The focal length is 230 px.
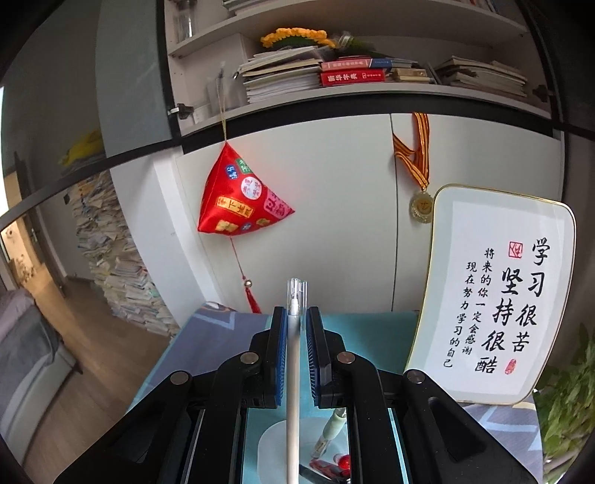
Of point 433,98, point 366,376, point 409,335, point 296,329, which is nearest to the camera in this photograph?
point 366,376

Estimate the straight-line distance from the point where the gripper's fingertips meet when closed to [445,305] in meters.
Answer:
0.166

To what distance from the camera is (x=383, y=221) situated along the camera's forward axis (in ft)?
1.552

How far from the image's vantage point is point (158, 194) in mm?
501

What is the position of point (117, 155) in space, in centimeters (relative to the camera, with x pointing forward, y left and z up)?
(33.0, 36.5, 20.2)

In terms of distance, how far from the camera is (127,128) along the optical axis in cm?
34.8

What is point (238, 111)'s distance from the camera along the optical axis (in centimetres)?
43.1

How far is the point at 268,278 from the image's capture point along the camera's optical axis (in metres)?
0.627

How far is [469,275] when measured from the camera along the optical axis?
180 mm

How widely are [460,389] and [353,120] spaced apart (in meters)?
0.471

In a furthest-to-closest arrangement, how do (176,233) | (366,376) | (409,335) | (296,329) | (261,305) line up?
(261,305), (176,233), (409,335), (296,329), (366,376)

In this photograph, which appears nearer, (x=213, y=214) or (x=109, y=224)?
(x=213, y=214)

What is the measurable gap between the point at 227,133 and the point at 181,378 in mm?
517

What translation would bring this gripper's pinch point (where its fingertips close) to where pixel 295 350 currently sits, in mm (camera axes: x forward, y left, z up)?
(-11, 1, -16)

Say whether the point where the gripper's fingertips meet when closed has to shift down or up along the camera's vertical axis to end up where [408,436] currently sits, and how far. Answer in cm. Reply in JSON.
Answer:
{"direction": "down", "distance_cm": 1.8}

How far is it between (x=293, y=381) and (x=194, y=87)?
2.309ft

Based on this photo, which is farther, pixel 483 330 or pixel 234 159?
pixel 234 159

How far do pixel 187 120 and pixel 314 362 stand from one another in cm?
66.2

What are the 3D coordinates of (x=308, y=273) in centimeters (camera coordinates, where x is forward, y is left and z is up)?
(58.7, -3.3, -4.8)

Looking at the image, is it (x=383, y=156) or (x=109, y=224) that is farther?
(x=109, y=224)

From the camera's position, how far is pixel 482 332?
17.0cm

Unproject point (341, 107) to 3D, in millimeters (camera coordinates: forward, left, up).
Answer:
(382, -90, 292)

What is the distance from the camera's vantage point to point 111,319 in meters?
1.250

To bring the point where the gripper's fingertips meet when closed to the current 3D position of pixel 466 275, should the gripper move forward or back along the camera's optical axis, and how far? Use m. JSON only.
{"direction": "forward", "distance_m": 0.052}

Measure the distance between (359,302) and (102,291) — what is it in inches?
74.33

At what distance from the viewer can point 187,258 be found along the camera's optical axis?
1.937 ft

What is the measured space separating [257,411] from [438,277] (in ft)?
0.863
